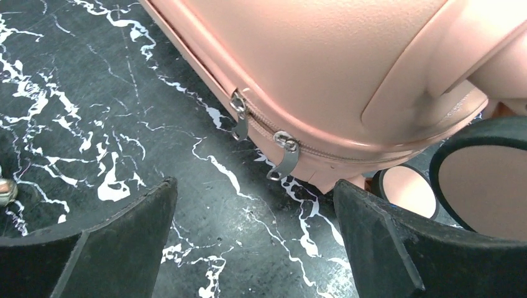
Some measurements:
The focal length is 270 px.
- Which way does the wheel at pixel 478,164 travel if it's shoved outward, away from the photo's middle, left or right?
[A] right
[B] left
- [A]
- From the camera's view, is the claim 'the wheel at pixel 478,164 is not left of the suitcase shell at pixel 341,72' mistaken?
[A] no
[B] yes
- [A]
